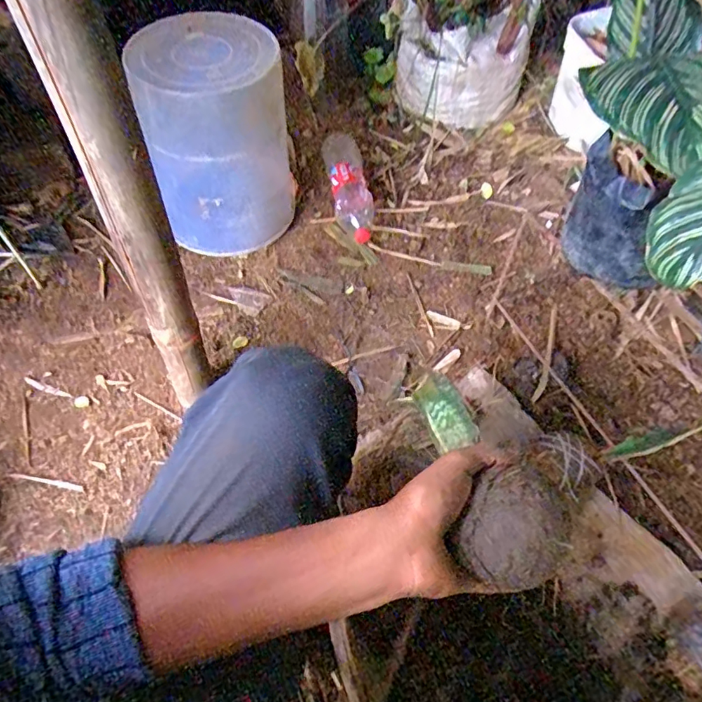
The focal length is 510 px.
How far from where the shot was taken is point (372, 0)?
1.144 metres

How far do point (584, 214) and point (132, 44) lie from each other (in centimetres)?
78.2

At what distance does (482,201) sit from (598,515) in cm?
71.2

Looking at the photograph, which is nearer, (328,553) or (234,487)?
(328,553)

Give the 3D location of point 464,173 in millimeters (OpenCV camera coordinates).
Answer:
(267, -417, 1211)

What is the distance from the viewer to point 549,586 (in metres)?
0.722

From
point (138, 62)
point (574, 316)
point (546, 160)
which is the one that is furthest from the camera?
point (546, 160)

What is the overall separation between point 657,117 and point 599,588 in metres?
0.605

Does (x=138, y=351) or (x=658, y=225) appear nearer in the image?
(x=658, y=225)

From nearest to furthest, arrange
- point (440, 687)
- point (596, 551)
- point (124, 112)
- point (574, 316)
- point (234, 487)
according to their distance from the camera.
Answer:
point (234, 487), point (124, 112), point (440, 687), point (596, 551), point (574, 316)

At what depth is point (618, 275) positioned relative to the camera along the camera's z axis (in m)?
0.644

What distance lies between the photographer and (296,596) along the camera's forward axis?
0.302 meters

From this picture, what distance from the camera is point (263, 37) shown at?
0.814 m

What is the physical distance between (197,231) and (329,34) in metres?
0.514

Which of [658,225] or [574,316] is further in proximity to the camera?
[574,316]

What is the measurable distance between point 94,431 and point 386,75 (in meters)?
1.087

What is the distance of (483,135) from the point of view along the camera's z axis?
129.5 centimetres

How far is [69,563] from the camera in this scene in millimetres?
320

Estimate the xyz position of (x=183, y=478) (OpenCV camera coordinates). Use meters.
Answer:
(-0.126, 0.095, 0.372)

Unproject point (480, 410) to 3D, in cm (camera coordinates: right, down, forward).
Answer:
(22.0, 10.2, 87.0)

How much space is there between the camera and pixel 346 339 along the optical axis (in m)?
0.984

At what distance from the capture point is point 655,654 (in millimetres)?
675

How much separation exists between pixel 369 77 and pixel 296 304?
65.7 centimetres
